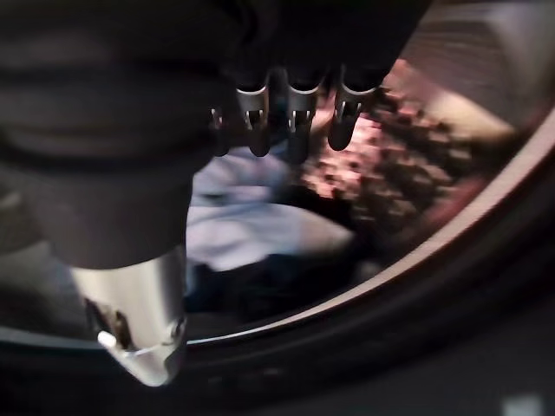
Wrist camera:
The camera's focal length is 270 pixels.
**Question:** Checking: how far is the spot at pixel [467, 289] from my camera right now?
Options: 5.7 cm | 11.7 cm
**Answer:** 11.7 cm

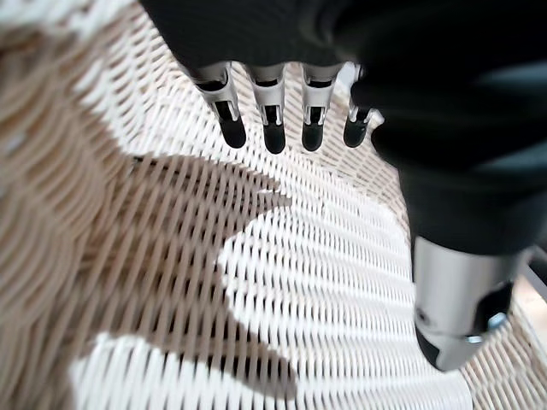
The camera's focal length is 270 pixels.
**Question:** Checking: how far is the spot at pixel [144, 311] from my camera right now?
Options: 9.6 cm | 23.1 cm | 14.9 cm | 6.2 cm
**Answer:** 9.6 cm

